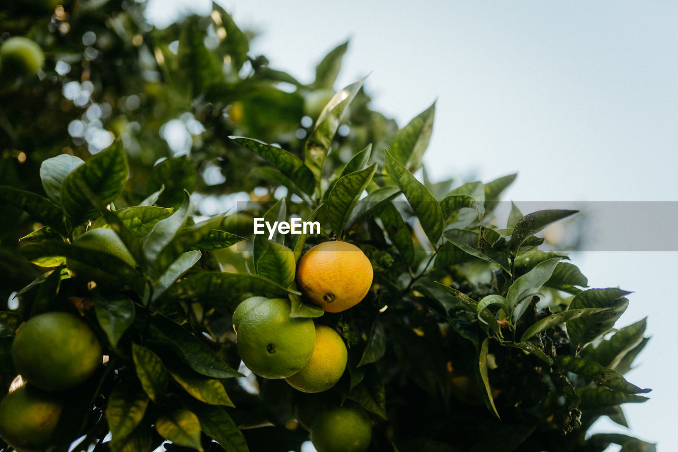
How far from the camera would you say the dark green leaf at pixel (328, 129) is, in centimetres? 39.2 cm
